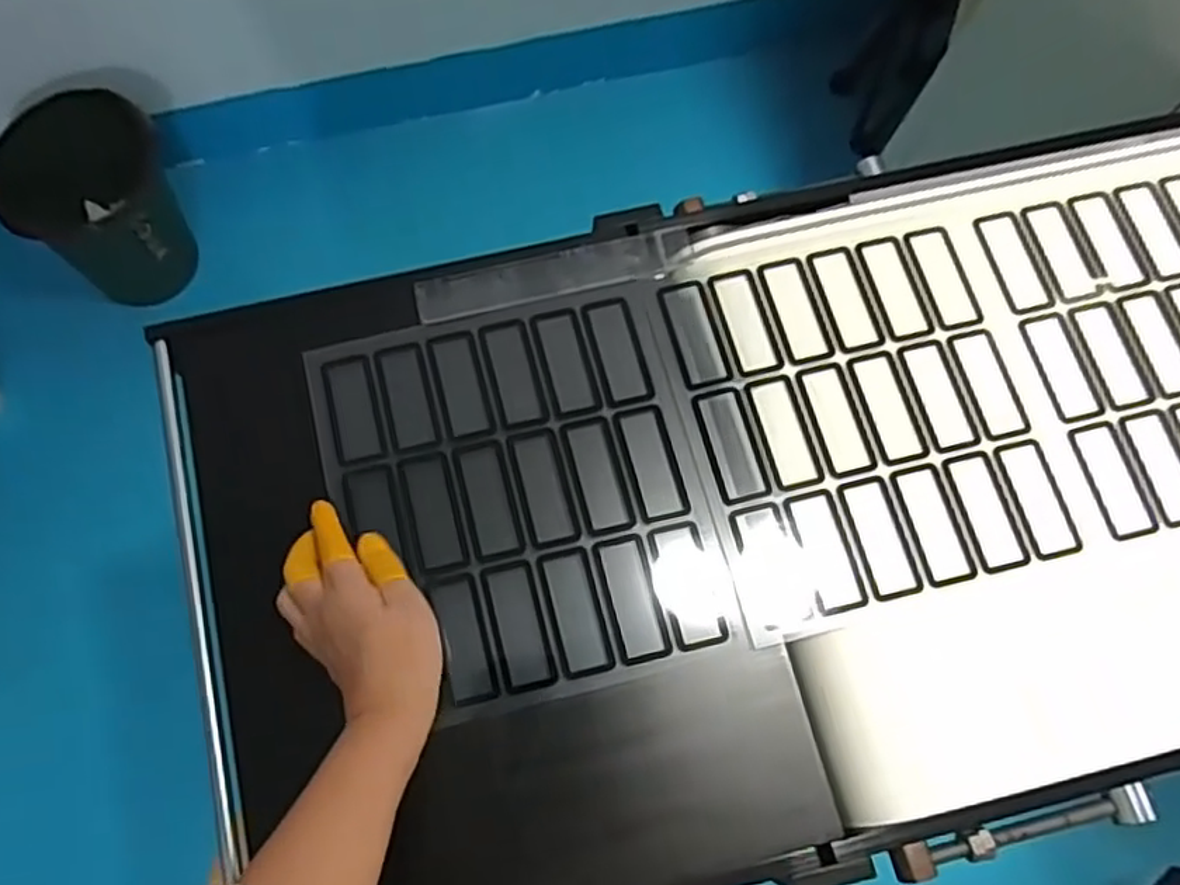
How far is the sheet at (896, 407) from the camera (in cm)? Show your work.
Edge pixels: (811, 252), (916, 593)
Actual span ≈ 24.4 cm
Apparent span = sqrt((916 - 811)^2 + (593 - 252)^2) = 357 px
Focal length ≈ 820 px
Depth = focal length * actual span / apparent span = 820 * 24.4 / 357 = 56.0 cm
